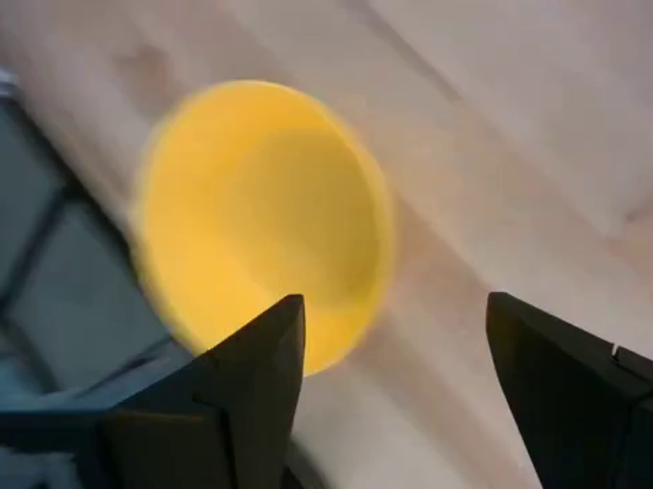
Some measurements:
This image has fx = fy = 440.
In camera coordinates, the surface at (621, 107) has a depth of 5.9in.
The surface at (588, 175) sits 6.2in from the camera.
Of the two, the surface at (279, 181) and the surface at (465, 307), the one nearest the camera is the surface at (465, 307).
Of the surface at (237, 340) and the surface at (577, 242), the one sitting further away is the surface at (577, 242).
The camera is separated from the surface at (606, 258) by 6.3in.
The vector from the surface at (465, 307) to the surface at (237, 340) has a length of 5.3in.
